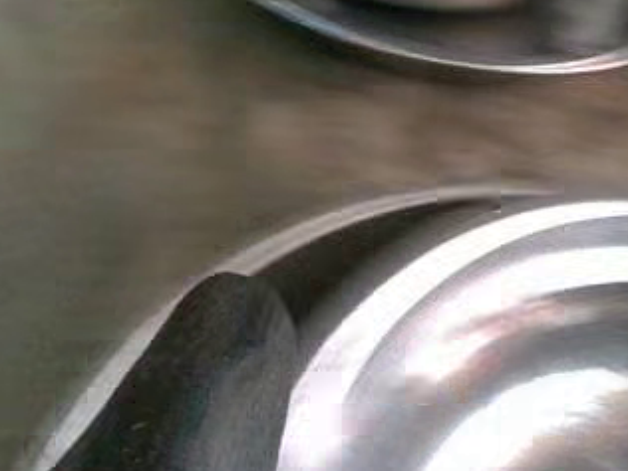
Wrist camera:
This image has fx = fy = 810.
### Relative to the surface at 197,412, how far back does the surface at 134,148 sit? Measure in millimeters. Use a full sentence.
The depth gap between the surface at 197,412 and the farther surface at 134,148 is 147 mm.

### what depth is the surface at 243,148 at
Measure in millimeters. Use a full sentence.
The distance from the camera to the surface at 243,148 is 222 mm.

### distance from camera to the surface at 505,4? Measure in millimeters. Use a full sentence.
The distance between the lens and the surface at 505,4 is 229 mm.

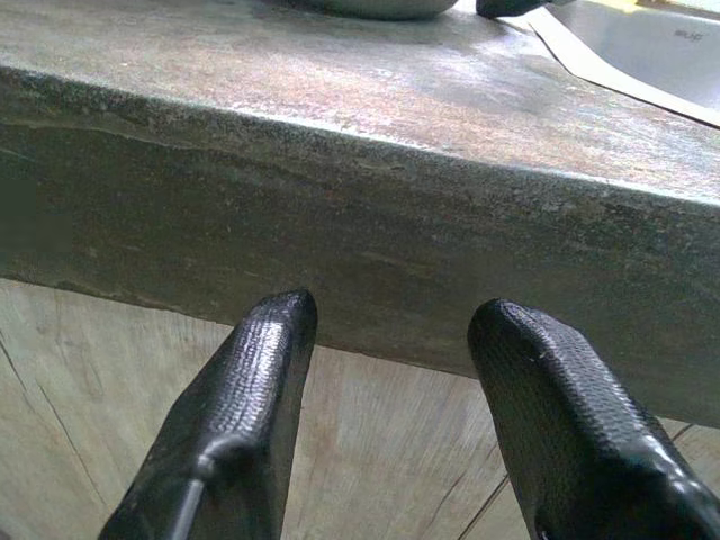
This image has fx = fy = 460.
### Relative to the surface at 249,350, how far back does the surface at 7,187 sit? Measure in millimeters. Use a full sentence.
The depth gap between the surface at 249,350 and the farther surface at 7,187 is 59 mm.

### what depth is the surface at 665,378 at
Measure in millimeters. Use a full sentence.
The distance from the camera to the surface at 665,378 is 134 mm.

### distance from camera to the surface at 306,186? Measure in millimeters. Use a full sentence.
The distance between the lens and the surface at 306,186 is 112 mm.

